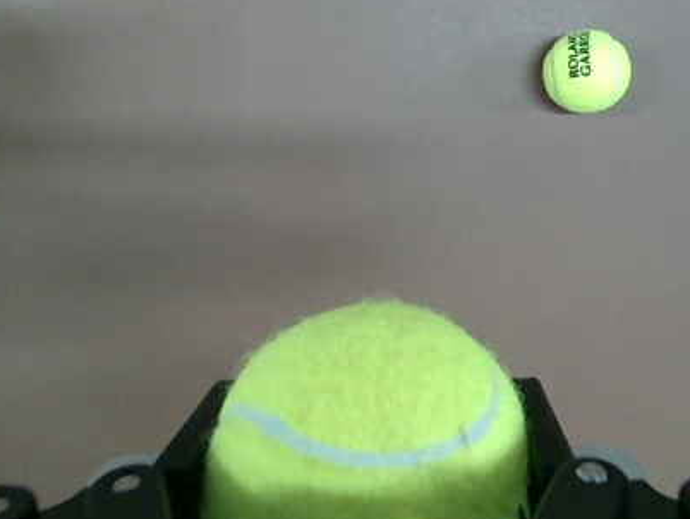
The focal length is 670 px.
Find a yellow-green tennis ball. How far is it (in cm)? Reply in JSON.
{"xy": [369, 451], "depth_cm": 10.7}
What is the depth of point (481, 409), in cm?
11.6
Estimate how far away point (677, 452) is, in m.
0.621
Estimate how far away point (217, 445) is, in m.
0.120
